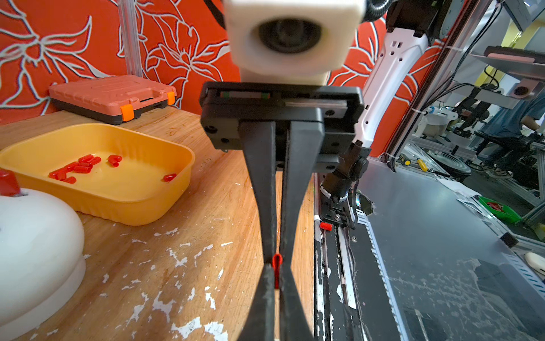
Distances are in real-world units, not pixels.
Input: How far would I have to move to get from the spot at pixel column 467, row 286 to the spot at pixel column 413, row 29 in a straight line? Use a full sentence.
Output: A string stretched from the spot at pixel column 467, row 286 to the spot at pixel column 413, row 29 would measure 441 millimetres.
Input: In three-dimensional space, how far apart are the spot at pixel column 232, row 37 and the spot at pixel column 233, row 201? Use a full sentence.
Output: The distance separating the spot at pixel column 232, row 37 and the spot at pixel column 233, row 201 is roughly 351 millimetres.
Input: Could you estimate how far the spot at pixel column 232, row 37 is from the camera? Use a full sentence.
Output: The range from the camera to the spot at pixel column 232, row 37 is 68 millimetres.
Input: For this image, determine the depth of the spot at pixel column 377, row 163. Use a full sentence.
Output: The spot at pixel column 377, row 163 lies at roughly 713 millimetres from the camera.
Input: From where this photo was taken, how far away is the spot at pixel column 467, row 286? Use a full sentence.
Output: The estimated depth of the spot at pixel column 467, row 286 from the camera is 352 millimetres.
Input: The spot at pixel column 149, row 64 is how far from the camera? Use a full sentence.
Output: The distance between the lens and the spot at pixel column 149, row 64 is 741 millimetres.
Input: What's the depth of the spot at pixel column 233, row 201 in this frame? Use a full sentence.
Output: In this image, the depth of the spot at pixel column 233, row 201 is roughly 393 millimetres.
